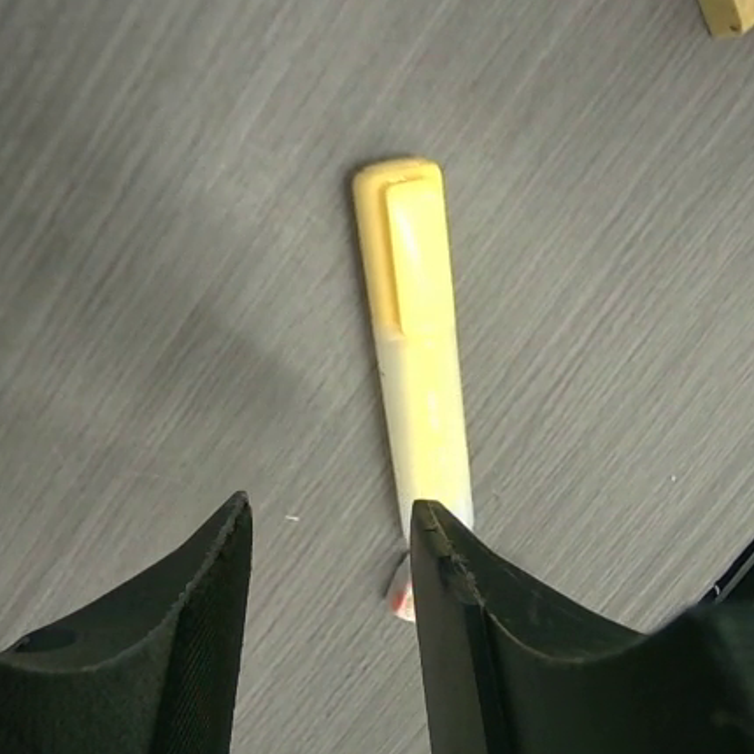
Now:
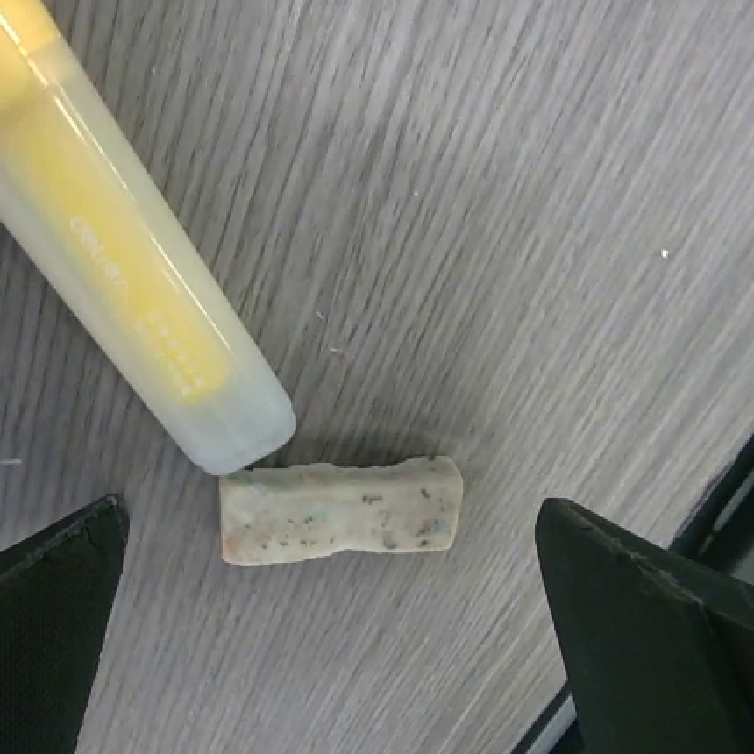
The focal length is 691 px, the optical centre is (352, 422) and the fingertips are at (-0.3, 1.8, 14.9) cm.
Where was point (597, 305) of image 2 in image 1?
[633, 501]
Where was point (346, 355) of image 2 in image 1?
[500, 496]
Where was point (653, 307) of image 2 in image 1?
[661, 508]
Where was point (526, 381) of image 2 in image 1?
[587, 536]
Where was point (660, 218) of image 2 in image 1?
[675, 458]
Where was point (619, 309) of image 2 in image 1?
[643, 506]
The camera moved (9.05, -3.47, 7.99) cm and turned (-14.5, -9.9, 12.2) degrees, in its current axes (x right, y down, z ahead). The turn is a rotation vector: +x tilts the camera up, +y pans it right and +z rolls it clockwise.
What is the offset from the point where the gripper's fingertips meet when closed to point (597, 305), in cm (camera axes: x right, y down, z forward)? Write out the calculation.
In image 1: (633, 501)
Lens distortion: small
Corrected for the turn = (633, 501) rotated by (14.5, 9.9, -12.2) degrees = (782, 243)
Disparity in x = 782 − 597 = 185 px
Pixels from centre = 782 − 352 = 430 px
Depth = (focal length × move right − pixels from centre × move ahead) ÷ disparity = (691 × 9.05 − 430 × 7.99) ÷ 185 = (6253.55 − 3435.7) ÷ 185 = 2817.85 ÷ 185 = 15.2 cm
Right of the camera = (x − centre x) × depth ÷ focal length = (597 − 352) × 15.2 ÷ 691 = 5.4 cm
Down from the camera = (y − centre y) × depth ÷ focal length = (305 − 422) × 15.2 ÷ 691 = -2.6 cm
From the fingertips = (right, down, depth) − fingertips = (5.4, -2.6, 15.2) − (-0.3, 1.8, 14.9) = (5.7, -4.4, 0.3) cm
Between the fingers? no
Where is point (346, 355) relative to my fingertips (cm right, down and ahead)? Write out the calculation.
In image 1: (500, 496)
Lens distortion: small
Corrected for the turn = (500, 496) rotated by (14.5, 9.9, -12.2) degrees = (627, 271)
Disparity in x = 627 − 346 = 281 px
Pixels from centre = 627 − 352 = 275 px
Depth = (focal length × move right − pixels from centre × move ahead) ÷ disparity = (691 × 9.05 − 275 × 7.99) ÷ 281 = (6253.55 − 2197.25) ÷ 281 = 4056.3 ÷ 281 = 14.4 cm
Right of the camera = (x − centre x) × depth ÷ focal length = (346 − 352) × 14.4 ÷ 691 = -0.1 cm
Down from the camera = (y − centre y) × depth ÷ focal length = (355 − 422) × 14.4 ÷ 691 = -1.4 cm
From the fingertips = (right, down, depth) − fingertips = (-0.1, -1.4, 14.4) − (-0.3, 1.8, 14.9) = (0.2, -3.2, -0.5) cm
Between the fingers? no
